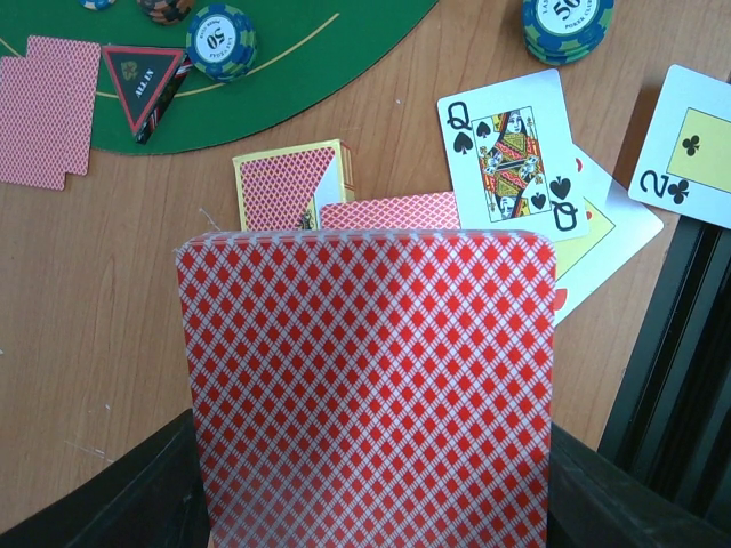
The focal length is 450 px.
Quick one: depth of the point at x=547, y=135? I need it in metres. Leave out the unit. 0.231
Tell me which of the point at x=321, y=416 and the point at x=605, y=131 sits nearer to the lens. point at x=321, y=416
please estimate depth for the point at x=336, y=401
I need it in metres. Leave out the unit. 0.076
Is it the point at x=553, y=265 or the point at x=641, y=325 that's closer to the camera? point at x=553, y=265
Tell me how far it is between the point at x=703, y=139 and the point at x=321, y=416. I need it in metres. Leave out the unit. 0.235
